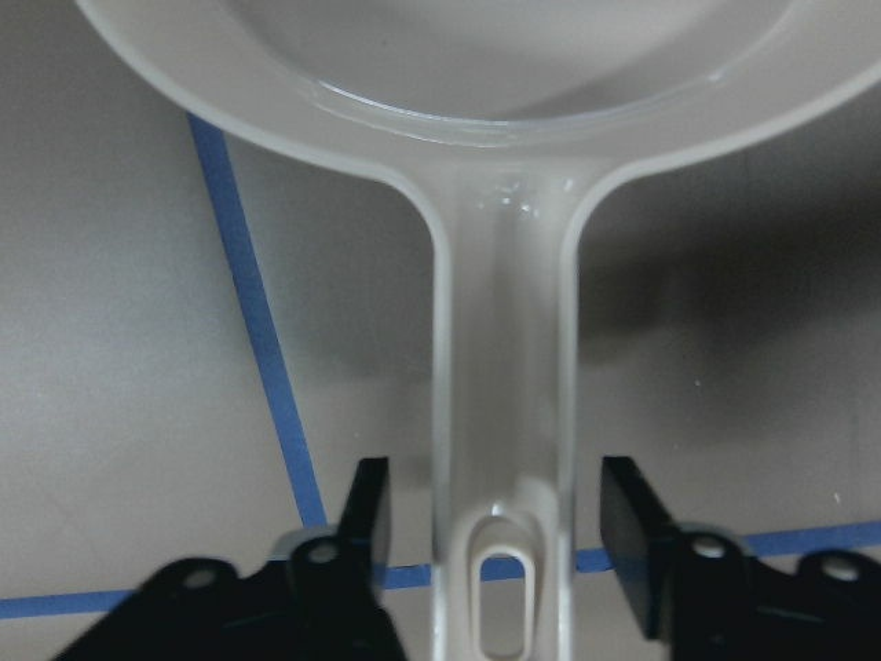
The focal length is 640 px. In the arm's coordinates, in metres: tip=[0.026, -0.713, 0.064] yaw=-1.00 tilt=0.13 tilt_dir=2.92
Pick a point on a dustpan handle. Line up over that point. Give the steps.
Dustpan handle: at (503, 344)
Going straight down, the gripper lands at: (499, 469)
Gap right in the image ≈ 0.000 m
Gap up in the image ≈ 0.031 m
Image right, in the arm's axes = (cos(yaw), sin(yaw)) = (cos(-1.00), sin(-1.00)) = (0.540, -0.841)
Image up, in the arm's axes = (-sin(yaw), cos(yaw)) = (0.841, 0.540)
Move = gap right * image right + gap up * image up = 0.000 * (0.540, -0.841) + 0.031 * (0.841, 0.540) = (0.026, 0.017) m
Target = tip + move = (0.026, -0.713) + (0.026, 0.017) = (0.052, -0.696) m
Distance to move = sqrt(0.026^2 + 0.017^2) = 0.031 m
Lined up already (within 0.02 m)? 0.031 >= 0.02, so no
